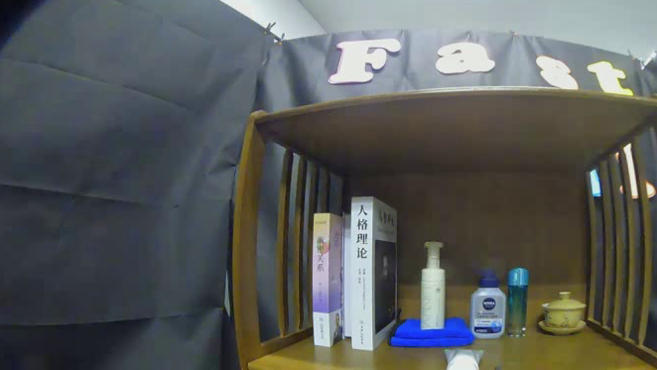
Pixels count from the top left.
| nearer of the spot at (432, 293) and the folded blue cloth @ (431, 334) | the folded blue cloth @ (431, 334) |
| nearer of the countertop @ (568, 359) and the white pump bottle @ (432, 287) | the countertop |
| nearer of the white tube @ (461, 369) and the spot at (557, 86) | the white tube @ (461, 369) |
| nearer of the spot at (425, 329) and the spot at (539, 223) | the spot at (425, 329) |
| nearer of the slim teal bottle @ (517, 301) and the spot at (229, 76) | the slim teal bottle @ (517, 301) |
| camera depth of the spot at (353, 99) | 42.4 cm |
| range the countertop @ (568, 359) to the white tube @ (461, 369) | 18.8 cm |
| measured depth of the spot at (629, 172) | 36.0 cm |
